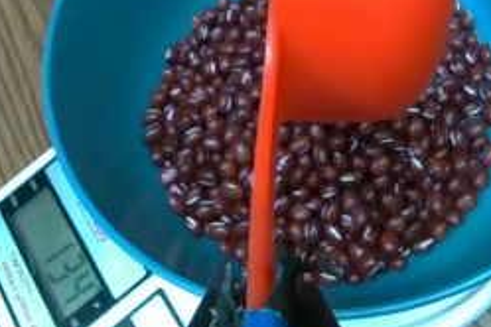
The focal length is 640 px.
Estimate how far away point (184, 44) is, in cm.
23.9
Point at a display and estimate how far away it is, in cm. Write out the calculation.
Location: (62, 268)
Edges: (29, 265), (77, 241)
Size in pixels = √((77 - 29)² + (265 - 241)²) = 54 px
Real size ≈ 2.2 cm
Distance = focal length × real size / size in pixels = 640 × 2.2 / 54 = 26.1 cm
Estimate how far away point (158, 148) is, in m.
0.22
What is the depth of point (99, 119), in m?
0.20
